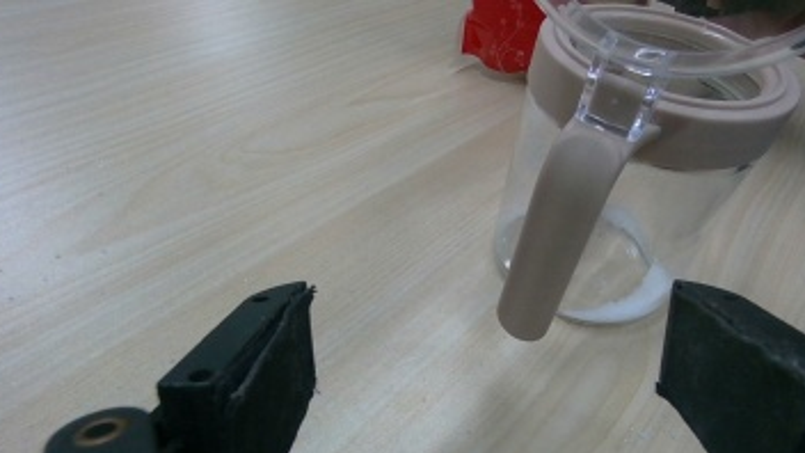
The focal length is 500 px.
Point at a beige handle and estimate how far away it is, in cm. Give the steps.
Location: (591, 154)
Endpoints: (526, 216), (584, 243)
Size in pixels = sqrt((584 - 526)^2 + (243 - 216)^2) = 64 px
Physical size: about 1.7 cm
Distance from the camera = focal length * physical size / size in pixels = 500 * 1.7 / 64 = 13.3 cm
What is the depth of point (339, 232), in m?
0.216
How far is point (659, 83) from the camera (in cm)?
11.6
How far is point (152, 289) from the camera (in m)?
0.184
